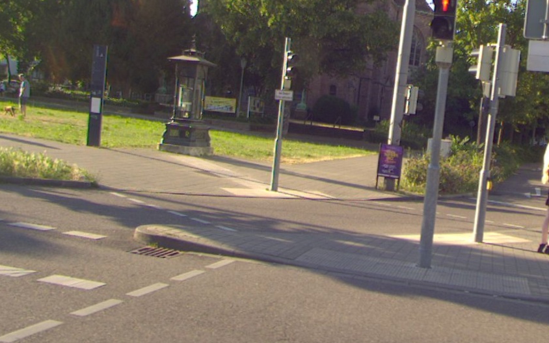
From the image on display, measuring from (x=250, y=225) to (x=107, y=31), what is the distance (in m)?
42.4

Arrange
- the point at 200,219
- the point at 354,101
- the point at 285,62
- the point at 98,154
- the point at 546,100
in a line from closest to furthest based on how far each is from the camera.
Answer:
the point at 200,219, the point at 98,154, the point at 285,62, the point at 546,100, the point at 354,101

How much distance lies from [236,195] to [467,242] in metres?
5.78

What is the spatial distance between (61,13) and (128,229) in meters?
48.4

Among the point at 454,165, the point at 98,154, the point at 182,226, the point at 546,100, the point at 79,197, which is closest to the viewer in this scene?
the point at 182,226

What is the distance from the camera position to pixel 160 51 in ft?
166

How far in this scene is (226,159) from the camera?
20942 millimetres

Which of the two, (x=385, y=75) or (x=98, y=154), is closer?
(x=98, y=154)

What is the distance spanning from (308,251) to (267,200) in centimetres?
599

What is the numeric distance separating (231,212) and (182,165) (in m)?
6.74

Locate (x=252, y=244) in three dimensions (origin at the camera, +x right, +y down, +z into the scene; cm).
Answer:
(-24, 86, 805)

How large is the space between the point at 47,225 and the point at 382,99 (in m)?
70.6

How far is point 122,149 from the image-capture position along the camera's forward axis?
20130 millimetres

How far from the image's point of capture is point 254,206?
1282 centimetres

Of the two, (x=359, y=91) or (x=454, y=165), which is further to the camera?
(x=359, y=91)

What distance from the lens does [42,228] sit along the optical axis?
8.49m

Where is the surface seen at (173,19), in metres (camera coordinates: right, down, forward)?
(-7.70, -11.56, 52.17)

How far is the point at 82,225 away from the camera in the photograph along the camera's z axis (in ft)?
29.4

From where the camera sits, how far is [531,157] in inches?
2161

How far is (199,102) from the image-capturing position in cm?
2117

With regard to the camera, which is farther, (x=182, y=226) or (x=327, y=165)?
(x=327, y=165)

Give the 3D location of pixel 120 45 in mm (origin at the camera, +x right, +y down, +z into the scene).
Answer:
(-11195, -9108, 50177)

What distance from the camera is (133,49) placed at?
165 ft
